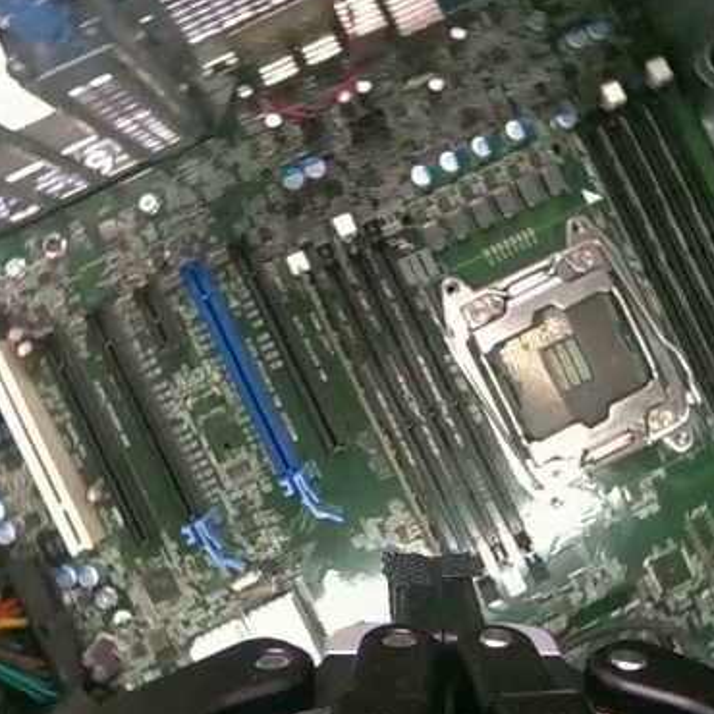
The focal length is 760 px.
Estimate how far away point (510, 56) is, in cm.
30.8
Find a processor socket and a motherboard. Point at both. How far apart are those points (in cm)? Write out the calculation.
Processor socket: pixel (581, 381), depth ~ 30.5 cm
Motherboard: pixel (454, 303), depth ~ 30.4 cm
Offset in the image plane ~ 6.0 cm
Depth offset = 30.5 - 30.4 = 0.1 cm
Total distance = sqrt(offset in the image plane**2 + depth offset**2) = sqrt(6.0**2 + 0.1**2) = 6.0 cm
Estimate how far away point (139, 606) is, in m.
0.301
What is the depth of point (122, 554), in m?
0.301
